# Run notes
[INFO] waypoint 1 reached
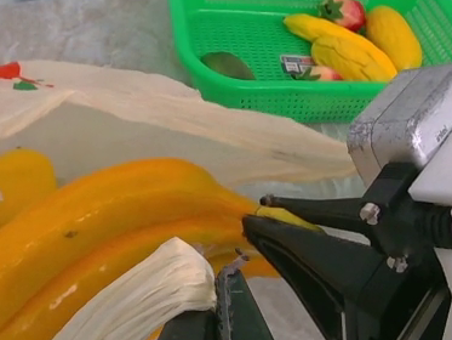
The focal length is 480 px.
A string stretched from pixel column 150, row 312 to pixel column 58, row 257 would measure 16.6 cm.
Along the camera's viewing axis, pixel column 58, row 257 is 23.5 cm out.
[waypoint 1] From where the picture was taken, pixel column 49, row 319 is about 23.5 cm away.
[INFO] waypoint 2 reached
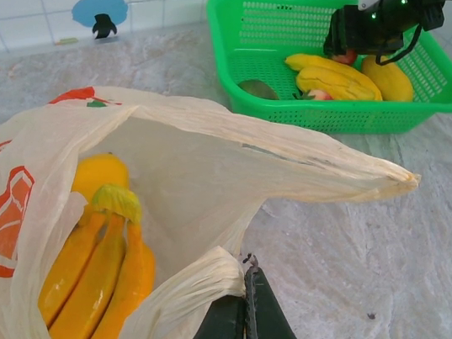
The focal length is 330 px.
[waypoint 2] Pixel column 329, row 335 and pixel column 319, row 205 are 15.9 cm apart.
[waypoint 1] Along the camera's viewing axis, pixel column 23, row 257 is 22.3 cm out.
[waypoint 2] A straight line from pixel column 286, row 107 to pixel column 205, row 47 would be 26.5 cm long.
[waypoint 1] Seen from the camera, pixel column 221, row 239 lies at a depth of 24.9 cm.
